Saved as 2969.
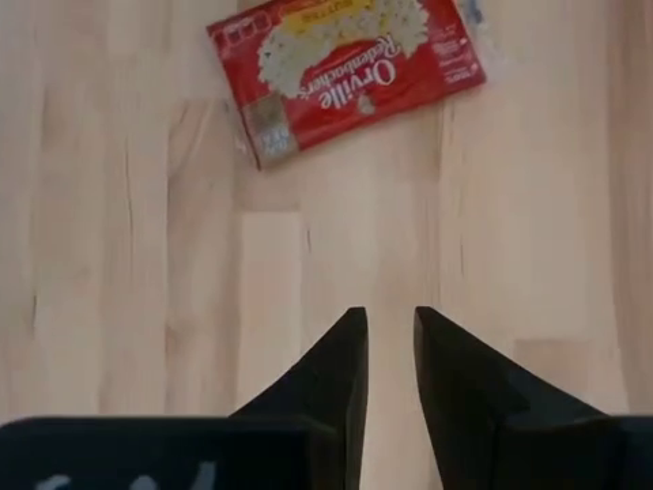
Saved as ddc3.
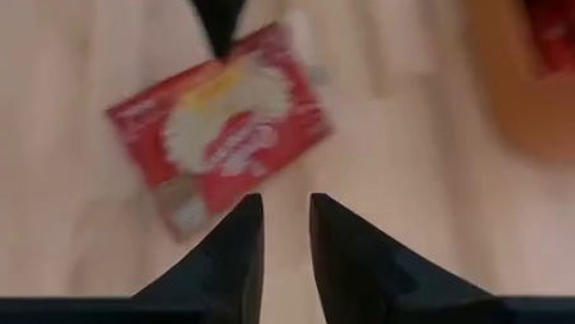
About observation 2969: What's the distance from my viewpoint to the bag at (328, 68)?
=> 0.292 m.
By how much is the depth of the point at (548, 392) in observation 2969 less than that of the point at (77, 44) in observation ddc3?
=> 0.289 m.
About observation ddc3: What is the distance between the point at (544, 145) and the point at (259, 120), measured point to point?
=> 0.229 m.
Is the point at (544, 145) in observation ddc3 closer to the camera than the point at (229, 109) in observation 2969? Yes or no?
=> No.
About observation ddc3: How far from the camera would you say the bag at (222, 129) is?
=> 0.302 m.
